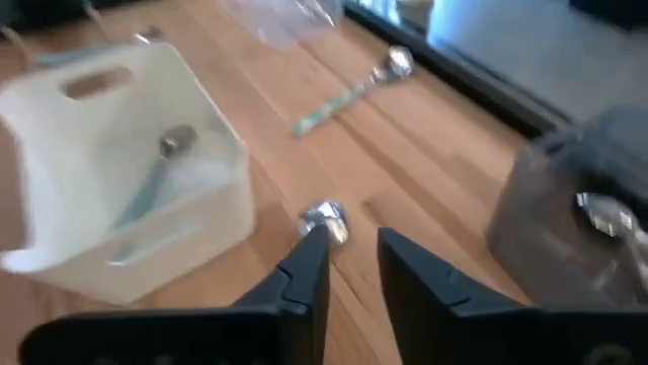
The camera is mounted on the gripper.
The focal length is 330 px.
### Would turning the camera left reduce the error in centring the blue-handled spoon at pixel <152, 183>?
yes

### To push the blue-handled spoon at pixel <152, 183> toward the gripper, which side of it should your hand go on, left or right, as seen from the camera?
left

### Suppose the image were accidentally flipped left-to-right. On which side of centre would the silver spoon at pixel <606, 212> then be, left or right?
left

